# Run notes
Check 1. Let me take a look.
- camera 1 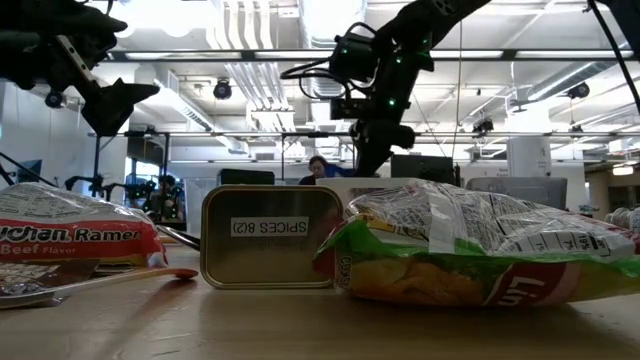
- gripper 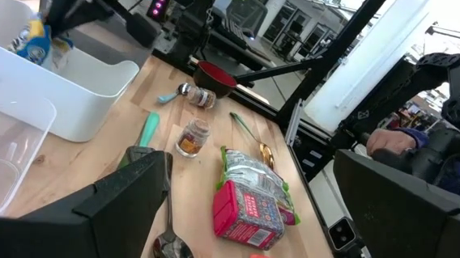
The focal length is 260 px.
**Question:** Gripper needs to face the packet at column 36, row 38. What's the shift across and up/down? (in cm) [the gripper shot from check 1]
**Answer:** left by 23.2 centimeters; up by 3.6 centimeters

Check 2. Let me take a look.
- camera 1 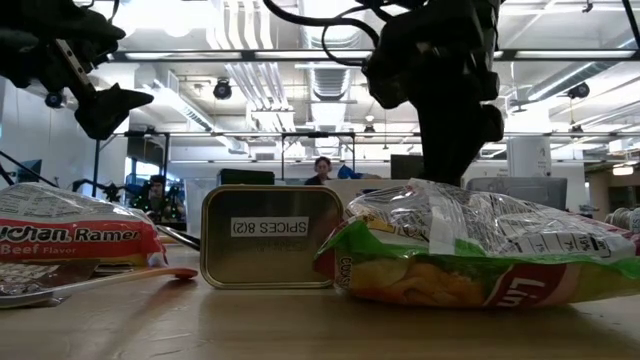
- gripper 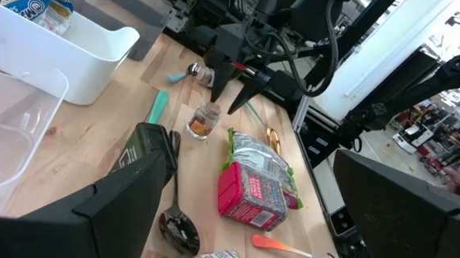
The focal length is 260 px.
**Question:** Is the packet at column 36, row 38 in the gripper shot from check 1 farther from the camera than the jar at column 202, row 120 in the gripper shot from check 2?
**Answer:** nope

